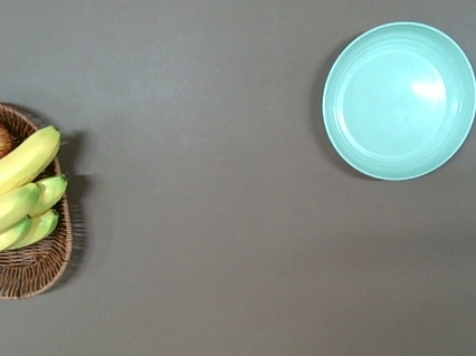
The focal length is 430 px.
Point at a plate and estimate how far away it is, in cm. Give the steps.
Location: (401, 85)
Endpoints: (400, 22), (400, 179)
Size in the image = 179 - 22 = 157 px
True size ~ 19.8 cm
Depth = focal length * true size / size in the image = 430 * 19.8 / 157 = 54.2 cm
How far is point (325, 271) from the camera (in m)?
0.64
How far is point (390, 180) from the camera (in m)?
0.58
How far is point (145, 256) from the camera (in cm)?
64.1
